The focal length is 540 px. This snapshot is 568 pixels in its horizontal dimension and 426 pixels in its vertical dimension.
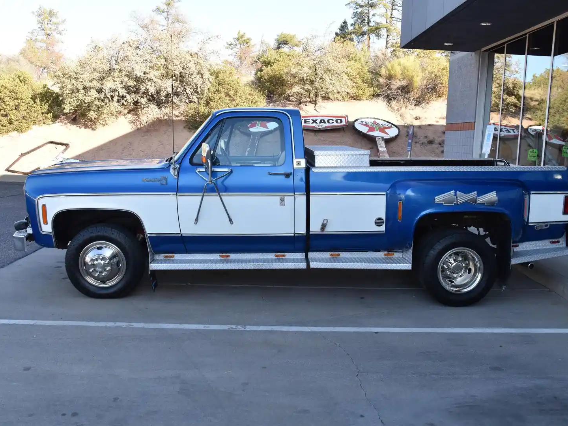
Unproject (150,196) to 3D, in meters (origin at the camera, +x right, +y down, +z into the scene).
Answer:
(-1.45, -0.18, 5.90)

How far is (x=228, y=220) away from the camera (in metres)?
5.94

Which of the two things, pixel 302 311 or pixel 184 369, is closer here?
pixel 184 369

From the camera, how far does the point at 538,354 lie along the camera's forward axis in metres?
4.84

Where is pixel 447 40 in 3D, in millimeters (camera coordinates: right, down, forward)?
(3921, -4128, 12905)

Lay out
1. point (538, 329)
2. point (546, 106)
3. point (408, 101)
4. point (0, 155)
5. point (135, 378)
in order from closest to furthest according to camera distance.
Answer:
1. point (135, 378)
2. point (538, 329)
3. point (546, 106)
4. point (0, 155)
5. point (408, 101)

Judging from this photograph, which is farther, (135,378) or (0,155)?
(0,155)

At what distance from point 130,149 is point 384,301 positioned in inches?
836

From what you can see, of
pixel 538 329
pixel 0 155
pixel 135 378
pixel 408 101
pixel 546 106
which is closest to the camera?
pixel 135 378

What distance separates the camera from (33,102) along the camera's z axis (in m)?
26.2

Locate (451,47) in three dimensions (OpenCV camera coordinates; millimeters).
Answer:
(4334, -4293, 13960)

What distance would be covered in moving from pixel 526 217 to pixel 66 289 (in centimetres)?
551

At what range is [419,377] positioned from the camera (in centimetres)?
437

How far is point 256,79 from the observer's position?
31.6 metres

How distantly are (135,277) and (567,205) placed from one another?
196 inches

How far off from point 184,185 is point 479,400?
11.8 feet

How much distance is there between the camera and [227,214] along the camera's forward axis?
5929mm

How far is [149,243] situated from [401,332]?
2.86m

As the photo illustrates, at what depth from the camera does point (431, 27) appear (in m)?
11.3

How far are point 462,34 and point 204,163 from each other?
342 inches

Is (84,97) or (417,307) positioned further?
(84,97)

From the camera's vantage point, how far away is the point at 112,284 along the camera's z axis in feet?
20.3

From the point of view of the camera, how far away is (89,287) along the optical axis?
6147 mm
